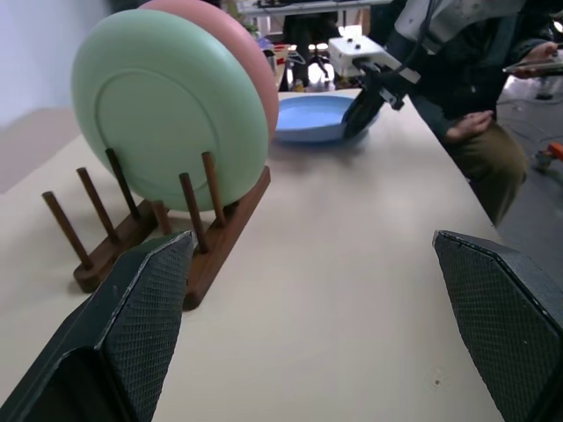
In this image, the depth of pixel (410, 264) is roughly 29.2 cm.
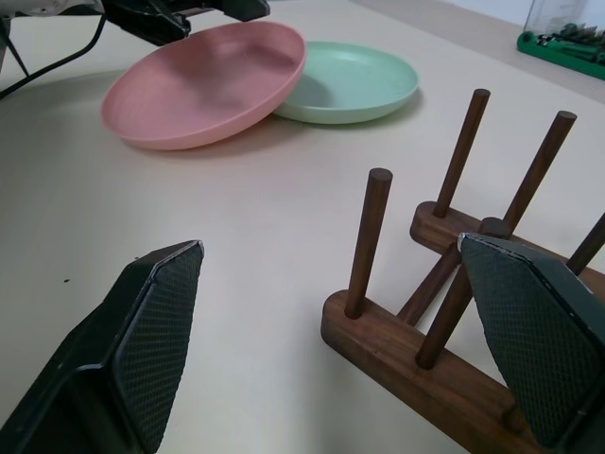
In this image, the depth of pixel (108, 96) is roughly 33.2 cm.
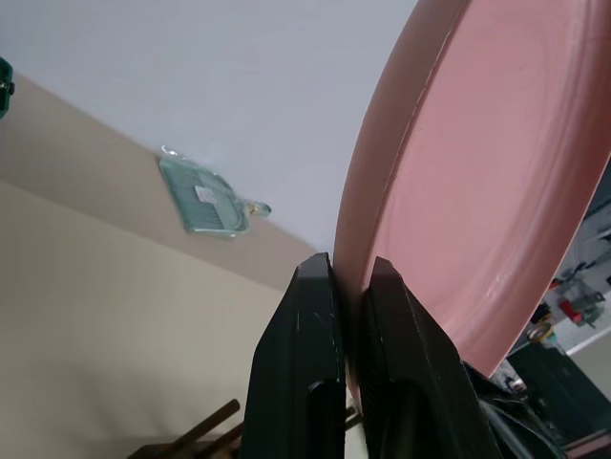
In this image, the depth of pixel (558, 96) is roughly 17.1 cm.
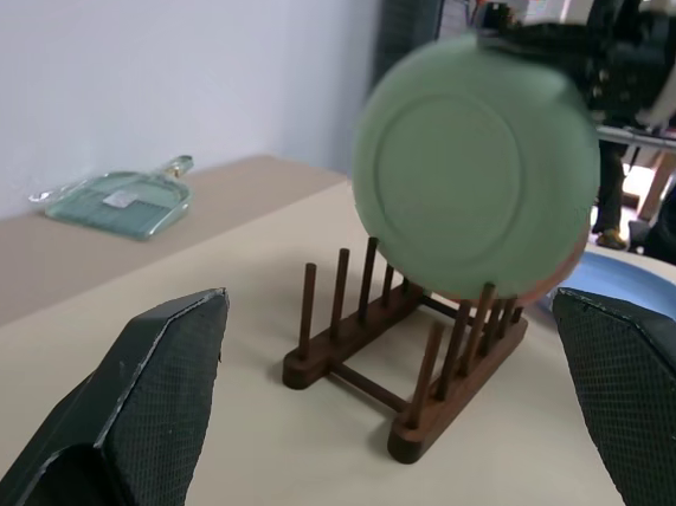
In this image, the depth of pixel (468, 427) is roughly 32.0 cm.
